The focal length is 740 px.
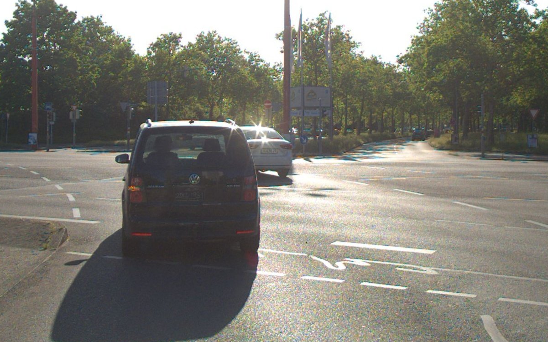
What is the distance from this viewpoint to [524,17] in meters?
54.6

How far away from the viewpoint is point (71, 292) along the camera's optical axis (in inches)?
276

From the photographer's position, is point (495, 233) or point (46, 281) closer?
point (46, 281)

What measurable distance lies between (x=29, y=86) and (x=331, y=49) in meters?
31.9

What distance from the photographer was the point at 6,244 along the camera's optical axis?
10.0 meters

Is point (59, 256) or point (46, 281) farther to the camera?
point (59, 256)

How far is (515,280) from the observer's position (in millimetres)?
7788

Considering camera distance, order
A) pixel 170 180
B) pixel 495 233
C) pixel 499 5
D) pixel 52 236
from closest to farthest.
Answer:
pixel 170 180 → pixel 52 236 → pixel 495 233 → pixel 499 5

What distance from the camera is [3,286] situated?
7.28m

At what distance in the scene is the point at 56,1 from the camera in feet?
246

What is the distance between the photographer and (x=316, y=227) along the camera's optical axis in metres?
11.6

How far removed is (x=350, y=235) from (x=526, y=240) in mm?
2463

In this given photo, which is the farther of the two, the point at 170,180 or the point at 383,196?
the point at 383,196

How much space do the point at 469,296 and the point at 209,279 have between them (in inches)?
102

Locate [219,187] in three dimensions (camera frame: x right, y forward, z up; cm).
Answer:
(-61, 832, -17)

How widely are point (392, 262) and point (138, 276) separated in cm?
301

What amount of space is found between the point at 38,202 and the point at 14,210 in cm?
116

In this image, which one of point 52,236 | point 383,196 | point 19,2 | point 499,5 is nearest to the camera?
point 52,236

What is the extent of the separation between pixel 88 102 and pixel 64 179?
54.7m

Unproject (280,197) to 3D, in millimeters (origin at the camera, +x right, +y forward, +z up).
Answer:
(152, 16236, -553)

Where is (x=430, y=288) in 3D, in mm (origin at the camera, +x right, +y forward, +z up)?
(1557, 7410, -1118)

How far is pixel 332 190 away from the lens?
58.1 feet

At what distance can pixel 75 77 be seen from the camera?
75599 millimetres
